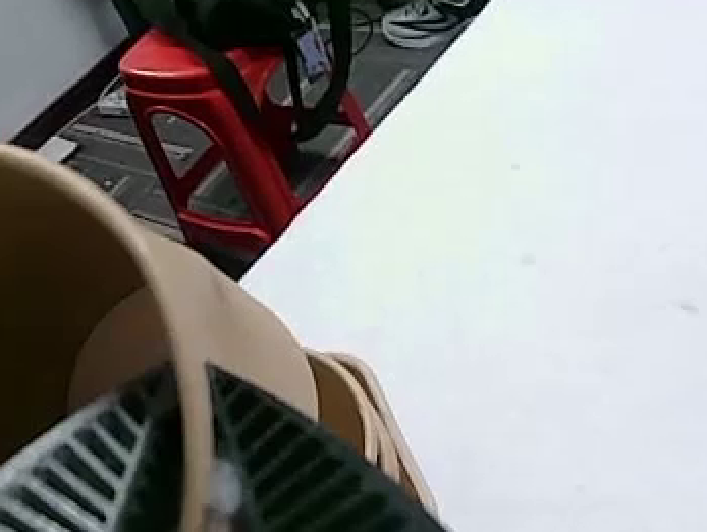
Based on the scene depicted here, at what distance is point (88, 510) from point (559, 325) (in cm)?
31.0

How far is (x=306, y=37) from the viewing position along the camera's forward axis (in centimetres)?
114.6

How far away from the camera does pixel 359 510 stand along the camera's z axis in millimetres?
105

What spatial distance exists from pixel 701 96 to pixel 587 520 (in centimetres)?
20.8

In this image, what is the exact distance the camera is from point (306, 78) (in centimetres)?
117.0

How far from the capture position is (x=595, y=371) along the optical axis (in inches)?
14.75

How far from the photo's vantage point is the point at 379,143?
477 mm

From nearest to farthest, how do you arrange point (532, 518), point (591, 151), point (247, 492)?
1. point (247, 492)
2. point (532, 518)
3. point (591, 151)

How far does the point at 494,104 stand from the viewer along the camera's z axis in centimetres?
47.3

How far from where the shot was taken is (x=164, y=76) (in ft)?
3.825

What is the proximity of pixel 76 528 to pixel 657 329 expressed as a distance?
316 millimetres

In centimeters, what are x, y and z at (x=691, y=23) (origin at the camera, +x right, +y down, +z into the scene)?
(16.2, -11.8, 47.2)

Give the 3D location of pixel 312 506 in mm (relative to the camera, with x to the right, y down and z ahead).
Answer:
(-5, 27, 106)

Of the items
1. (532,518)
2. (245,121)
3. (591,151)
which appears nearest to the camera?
(532,518)

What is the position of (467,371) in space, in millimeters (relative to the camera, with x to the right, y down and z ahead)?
(45, 42, 387)

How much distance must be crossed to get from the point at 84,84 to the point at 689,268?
1.851 meters

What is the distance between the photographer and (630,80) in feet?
1.509

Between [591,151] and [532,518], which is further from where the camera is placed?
[591,151]

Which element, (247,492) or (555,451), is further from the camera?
(555,451)

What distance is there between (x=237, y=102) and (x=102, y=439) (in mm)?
1070

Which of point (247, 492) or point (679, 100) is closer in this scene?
point (247, 492)

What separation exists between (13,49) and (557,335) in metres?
1.905

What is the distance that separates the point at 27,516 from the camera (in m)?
0.098
